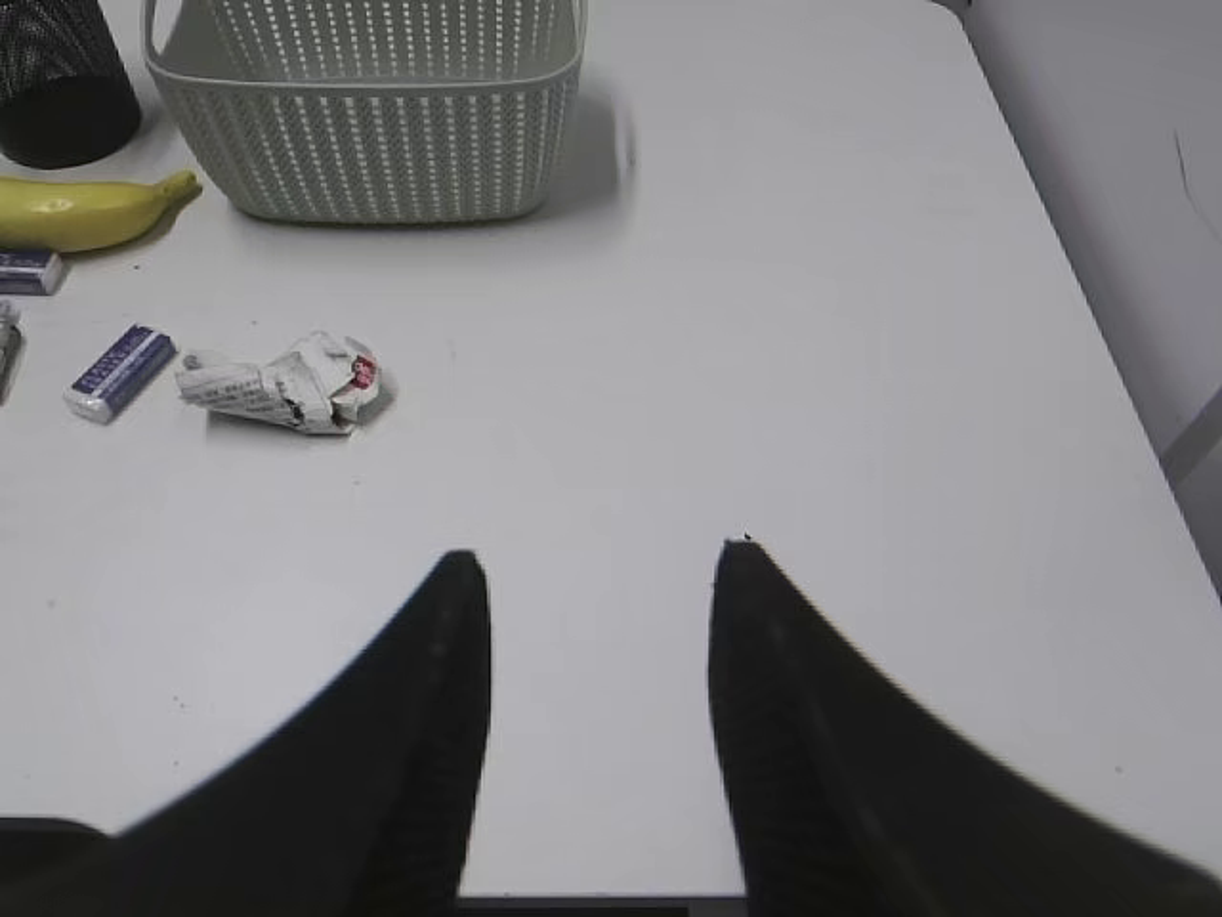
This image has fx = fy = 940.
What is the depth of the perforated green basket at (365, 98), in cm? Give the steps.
True size ≈ 18.7 cm
Edges: (170, 112), (571, 112)
Size in pixels = 571 - 170 = 401 px
Distance from the camera = focal length · true size / size in pixels = 940 · 18.7 / 401 = 43.8 cm
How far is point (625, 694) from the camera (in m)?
0.35
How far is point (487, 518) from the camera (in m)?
0.39
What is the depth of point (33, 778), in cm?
32.5
